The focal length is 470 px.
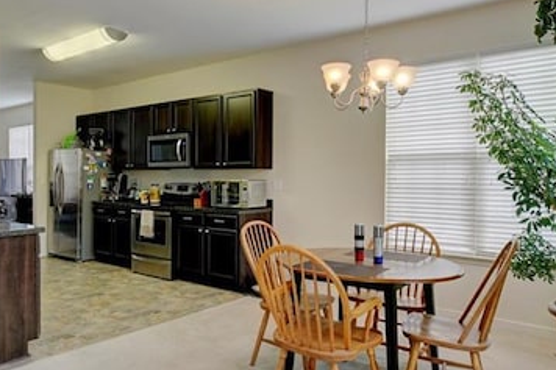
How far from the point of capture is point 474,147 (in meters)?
4.21

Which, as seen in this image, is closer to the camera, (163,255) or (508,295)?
(508,295)

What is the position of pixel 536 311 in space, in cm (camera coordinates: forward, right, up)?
(398, 195, -97)

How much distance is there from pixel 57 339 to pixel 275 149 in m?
3.01

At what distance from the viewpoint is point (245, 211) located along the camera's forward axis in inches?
199

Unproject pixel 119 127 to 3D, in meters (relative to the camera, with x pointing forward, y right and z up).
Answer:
(6.50, -2.27, 0.83)

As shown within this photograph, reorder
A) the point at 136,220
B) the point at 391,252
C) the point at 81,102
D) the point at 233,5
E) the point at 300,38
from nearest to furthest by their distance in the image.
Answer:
the point at 391,252 < the point at 233,5 < the point at 300,38 < the point at 136,220 < the point at 81,102

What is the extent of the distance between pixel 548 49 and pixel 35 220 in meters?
6.61

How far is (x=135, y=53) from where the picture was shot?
17.2 feet

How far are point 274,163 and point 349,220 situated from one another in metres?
1.10

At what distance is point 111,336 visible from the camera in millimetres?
3449

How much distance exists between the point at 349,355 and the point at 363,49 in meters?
3.29

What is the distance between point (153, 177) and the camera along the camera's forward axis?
6503mm

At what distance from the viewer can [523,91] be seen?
4.02 metres

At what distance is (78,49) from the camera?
15.3ft

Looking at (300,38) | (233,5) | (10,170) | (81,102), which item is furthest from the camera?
(10,170)

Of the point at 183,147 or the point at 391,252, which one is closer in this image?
the point at 391,252

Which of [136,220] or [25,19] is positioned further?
[136,220]

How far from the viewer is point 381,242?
2990mm

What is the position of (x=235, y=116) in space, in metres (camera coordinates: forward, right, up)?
(5.30, -0.50, 0.77)

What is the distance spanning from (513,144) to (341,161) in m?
2.41

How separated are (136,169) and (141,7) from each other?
3070mm

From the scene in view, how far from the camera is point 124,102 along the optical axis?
684 cm
